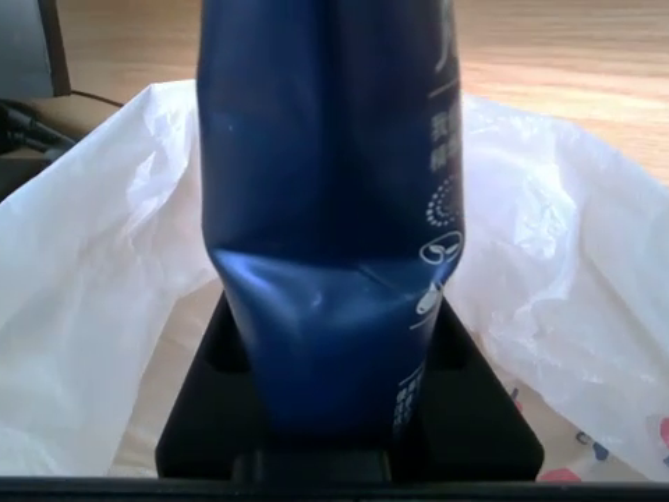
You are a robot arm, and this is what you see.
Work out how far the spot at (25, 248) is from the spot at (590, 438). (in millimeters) Approximately 214 mm.
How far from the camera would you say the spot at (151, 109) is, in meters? Estimated at 0.15 m.
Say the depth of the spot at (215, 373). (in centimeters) Roughly 8 cm from the viewpoint.
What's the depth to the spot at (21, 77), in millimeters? About 287 mm from the camera.
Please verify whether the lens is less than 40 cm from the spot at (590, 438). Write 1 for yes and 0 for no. 1
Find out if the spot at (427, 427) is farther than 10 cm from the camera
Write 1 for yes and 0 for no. 0
